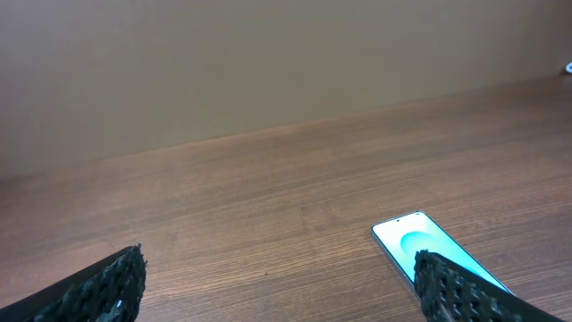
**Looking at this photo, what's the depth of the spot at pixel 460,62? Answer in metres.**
0.629 m

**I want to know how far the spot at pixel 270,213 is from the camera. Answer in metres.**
0.382 m

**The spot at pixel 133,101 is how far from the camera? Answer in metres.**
0.547 m

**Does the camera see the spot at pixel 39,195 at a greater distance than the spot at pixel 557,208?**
Yes

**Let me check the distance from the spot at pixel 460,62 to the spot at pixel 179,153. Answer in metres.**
0.630 m

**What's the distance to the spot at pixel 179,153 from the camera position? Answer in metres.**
0.572 m

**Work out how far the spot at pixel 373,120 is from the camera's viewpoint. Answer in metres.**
0.589 m

